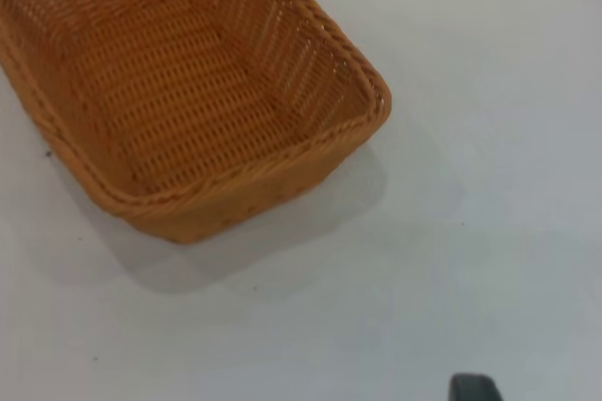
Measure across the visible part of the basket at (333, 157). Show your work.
Physical size ~ 22.1 cm
Edges: (24, 110), (391, 110)
Size in pixels = 391 - 24 = 367 px
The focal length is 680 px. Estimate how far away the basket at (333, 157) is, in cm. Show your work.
Distance = focal length * physical size / size in pixels = 680 * 22.1 / 367 = 40.9 cm
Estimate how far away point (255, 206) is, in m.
0.473
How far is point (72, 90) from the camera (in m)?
0.516
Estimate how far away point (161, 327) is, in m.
0.456
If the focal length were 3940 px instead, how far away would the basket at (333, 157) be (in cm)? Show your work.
Distance = focal length * physical size / size in pixels = 3940 * 22.1 / 367 = 237.3 cm
